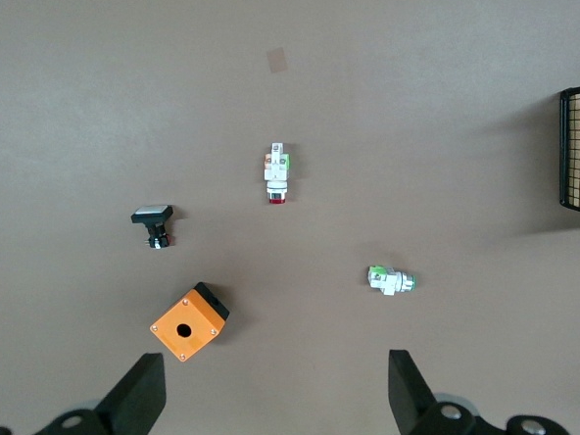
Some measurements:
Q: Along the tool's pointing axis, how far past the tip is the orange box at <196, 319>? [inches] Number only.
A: 14.3
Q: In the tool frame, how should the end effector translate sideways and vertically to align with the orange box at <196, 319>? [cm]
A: left by 14.1, down by 11.6
